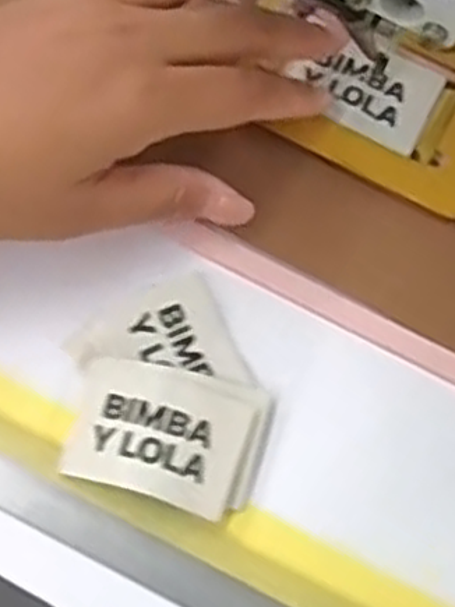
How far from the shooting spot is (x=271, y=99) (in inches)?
12.50

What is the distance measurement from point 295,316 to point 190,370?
43mm

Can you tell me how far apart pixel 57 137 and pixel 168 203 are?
0.048 meters

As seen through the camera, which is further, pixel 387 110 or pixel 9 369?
pixel 387 110

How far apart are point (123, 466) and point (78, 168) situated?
3.76 inches

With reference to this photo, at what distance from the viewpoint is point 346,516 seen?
316 mm

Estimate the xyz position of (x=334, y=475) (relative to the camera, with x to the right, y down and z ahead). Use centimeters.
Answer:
(3.6, 5.8, 32.0)

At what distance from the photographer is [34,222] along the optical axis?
29.2 centimetres

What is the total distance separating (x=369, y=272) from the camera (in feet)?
1.127

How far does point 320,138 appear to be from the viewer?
0.345m

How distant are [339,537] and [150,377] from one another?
3.27 inches

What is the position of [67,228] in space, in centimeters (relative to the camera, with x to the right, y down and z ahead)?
(-5.1, -2.4, 29.8)

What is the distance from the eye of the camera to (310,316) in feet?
1.097

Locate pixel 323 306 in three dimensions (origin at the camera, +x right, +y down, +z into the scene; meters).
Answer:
(0.034, 0.001, 0.337)

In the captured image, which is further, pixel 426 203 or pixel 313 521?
pixel 426 203

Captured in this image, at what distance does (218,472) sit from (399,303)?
9.3cm

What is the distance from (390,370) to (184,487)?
0.086 metres

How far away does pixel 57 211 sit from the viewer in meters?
0.292

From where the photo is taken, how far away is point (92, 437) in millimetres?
304

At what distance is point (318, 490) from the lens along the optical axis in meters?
0.318
